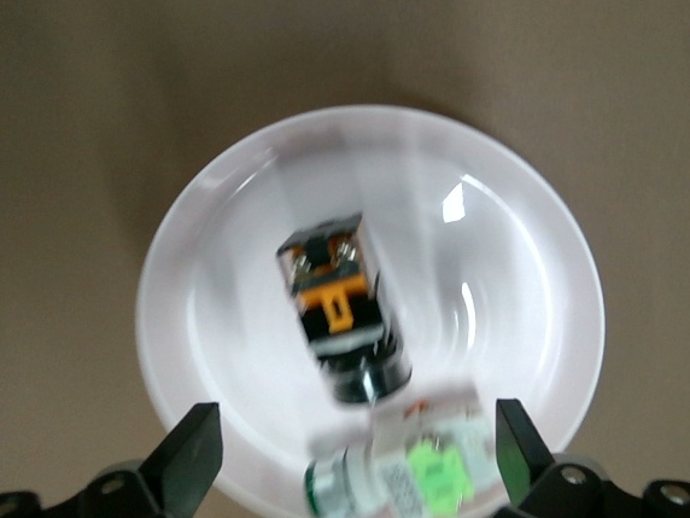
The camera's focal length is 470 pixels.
How far is the plate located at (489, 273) from the end effector fingertips (cm)? Digits only.
7.3

